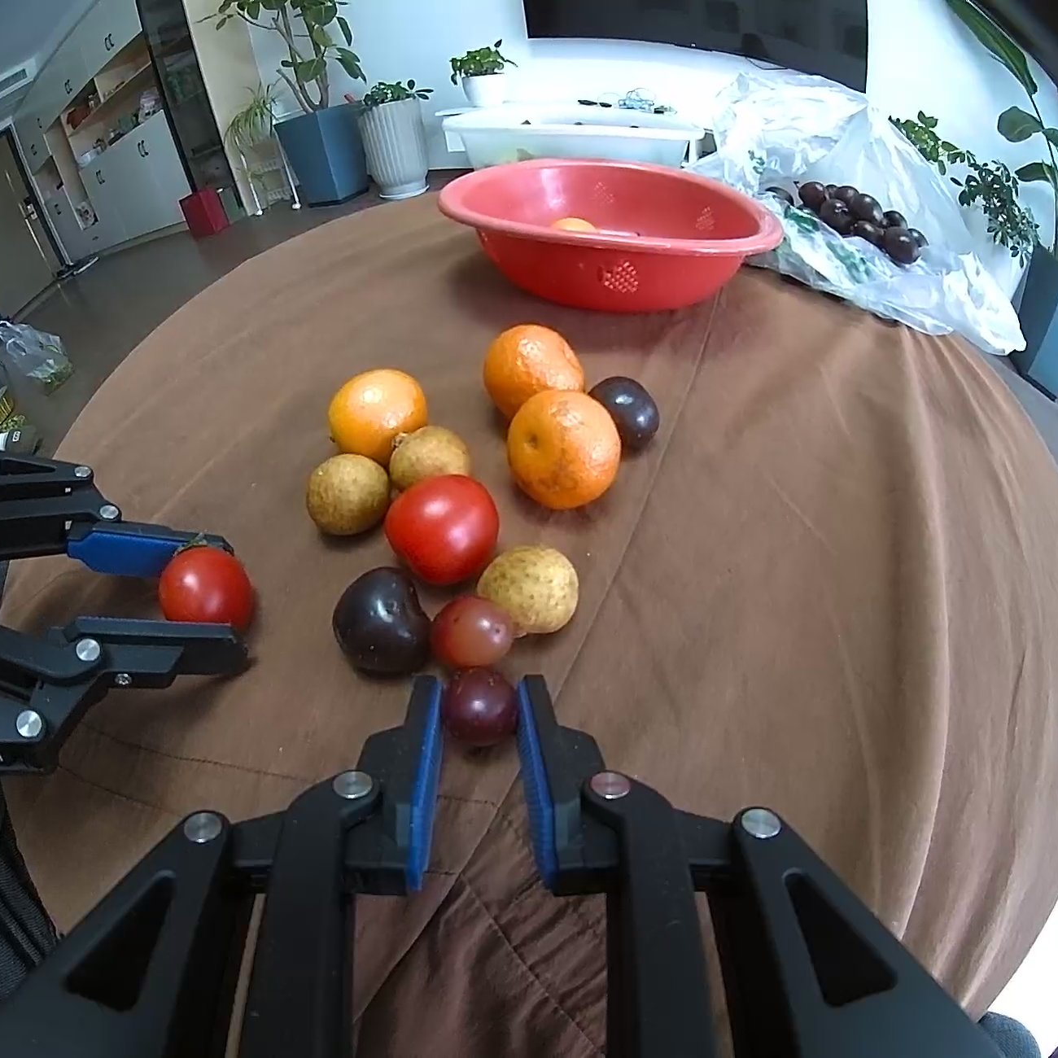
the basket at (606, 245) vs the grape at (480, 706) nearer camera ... grape
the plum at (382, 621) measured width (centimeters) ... 2.5
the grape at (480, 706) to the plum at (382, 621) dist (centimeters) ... 3.5
